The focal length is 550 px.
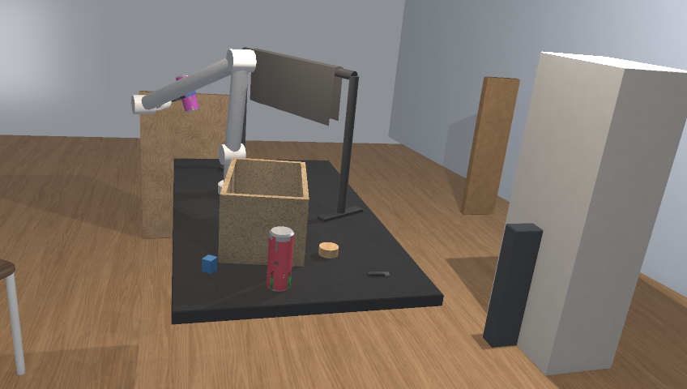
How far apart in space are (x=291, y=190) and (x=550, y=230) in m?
1.347

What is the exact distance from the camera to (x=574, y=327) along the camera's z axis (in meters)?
2.371

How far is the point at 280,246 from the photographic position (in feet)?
3.774

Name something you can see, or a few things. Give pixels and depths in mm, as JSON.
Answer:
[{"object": "cylinder", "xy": [328, 250], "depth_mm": 1361}, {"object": "block", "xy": [209, 264], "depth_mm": 1230}, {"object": "can", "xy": [279, 258], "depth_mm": 1160}]

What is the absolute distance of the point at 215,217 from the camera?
1541 millimetres

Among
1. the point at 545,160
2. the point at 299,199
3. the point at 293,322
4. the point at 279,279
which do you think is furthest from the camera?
the point at 293,322

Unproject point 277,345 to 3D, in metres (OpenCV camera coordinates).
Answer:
(-0.293, 0.671, 2.453)

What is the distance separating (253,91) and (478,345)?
1.603 metres

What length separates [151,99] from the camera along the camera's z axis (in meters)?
1.754

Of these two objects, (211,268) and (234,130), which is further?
(234,130)

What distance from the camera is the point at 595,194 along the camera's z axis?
2147 millimetres

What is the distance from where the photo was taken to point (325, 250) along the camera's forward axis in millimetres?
1360

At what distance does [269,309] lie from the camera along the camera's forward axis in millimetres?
1137

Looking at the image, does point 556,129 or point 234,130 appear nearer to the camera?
point 234,130

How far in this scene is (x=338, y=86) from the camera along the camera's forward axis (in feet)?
5.193

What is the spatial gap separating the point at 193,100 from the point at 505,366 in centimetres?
174.9

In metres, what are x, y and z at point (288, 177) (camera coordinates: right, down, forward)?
(-0.152, -0.046, 1.535)

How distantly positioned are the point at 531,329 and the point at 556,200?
2.013 feet
